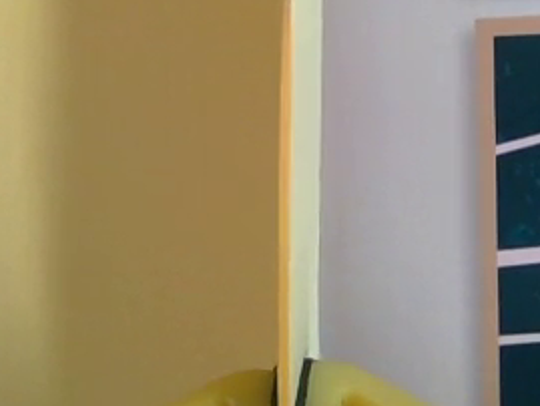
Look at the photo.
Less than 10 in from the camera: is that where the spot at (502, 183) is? No.
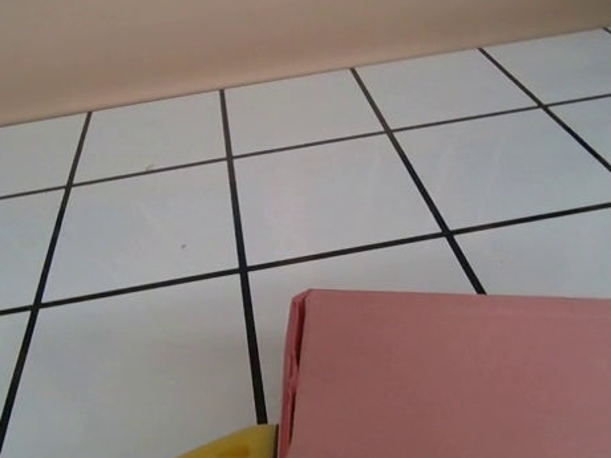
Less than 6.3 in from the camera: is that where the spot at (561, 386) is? Yes.
